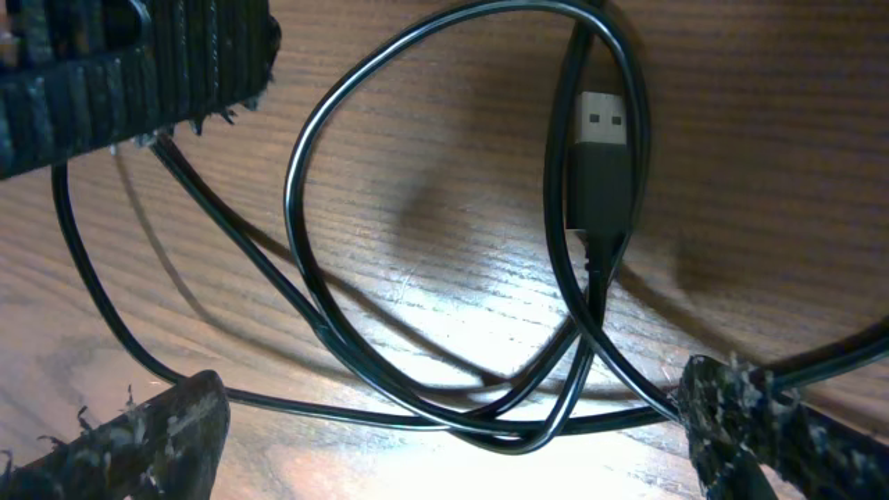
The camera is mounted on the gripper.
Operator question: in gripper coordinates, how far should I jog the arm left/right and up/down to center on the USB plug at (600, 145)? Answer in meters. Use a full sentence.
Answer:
The sideways and vertical offset from the gripper's axis to the USB plug at (600, 145) is 0.038m to the right and 0.049m up.
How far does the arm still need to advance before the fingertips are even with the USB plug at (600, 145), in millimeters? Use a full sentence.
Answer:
The forward distance from the fingertips along the gripper's axis to the USB plug at (600, 145) is 37mm.
